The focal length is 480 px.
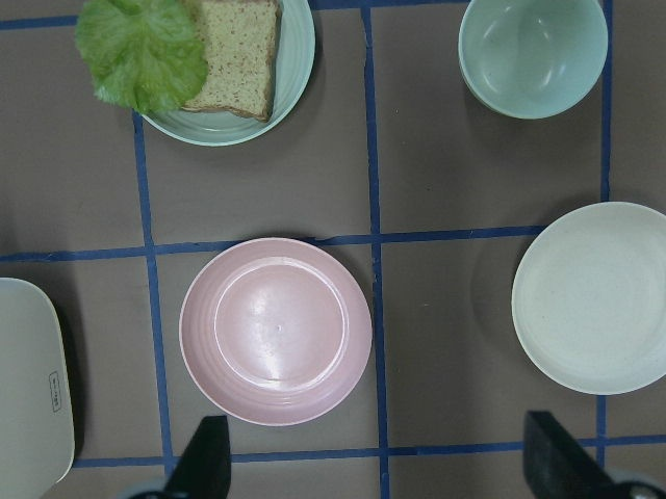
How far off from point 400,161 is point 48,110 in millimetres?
370

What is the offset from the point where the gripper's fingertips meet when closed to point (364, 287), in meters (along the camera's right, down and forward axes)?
(0.017, -0.016, 0.359)

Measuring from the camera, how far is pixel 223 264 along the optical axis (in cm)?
50.4

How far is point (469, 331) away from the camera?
1.714 ft

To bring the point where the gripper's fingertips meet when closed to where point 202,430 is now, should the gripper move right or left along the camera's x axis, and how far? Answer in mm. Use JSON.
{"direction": "left", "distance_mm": 50}

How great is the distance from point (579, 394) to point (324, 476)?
0.977ft

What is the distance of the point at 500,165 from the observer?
0.50 meters

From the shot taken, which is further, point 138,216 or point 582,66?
point 138,216

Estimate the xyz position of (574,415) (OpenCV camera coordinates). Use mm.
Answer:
(263, 185, 533)

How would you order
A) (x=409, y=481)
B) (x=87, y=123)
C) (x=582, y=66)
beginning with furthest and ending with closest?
1. (x=409, y=481)
2. (x=87, y=123)
3. (x=582, y=66)

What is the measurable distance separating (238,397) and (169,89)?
326 millimetres

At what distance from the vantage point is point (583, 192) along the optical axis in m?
0.51

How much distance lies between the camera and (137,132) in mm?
501

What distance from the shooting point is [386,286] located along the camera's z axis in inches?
20.41

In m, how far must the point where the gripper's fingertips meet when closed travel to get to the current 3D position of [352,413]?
0.39

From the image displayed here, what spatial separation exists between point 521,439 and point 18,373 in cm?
52.4

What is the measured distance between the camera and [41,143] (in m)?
0.50

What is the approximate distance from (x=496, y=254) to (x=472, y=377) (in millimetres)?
139

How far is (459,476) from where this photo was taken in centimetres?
54.1

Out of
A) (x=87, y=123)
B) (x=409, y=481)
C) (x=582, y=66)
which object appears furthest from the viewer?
(x=409, y=481)

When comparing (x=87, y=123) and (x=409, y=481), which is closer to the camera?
(x=87, y=123)

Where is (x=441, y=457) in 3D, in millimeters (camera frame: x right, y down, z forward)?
(116, 235, 538)

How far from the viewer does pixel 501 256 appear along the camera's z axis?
51.4cm

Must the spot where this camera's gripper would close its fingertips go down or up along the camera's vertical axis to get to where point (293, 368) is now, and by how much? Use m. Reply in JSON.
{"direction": "down", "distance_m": 0.073}

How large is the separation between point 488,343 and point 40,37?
1.868 ft

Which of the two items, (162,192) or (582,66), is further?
(162,192)

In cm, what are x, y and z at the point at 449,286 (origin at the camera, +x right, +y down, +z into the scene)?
(12.0, 4.1, 51.7)
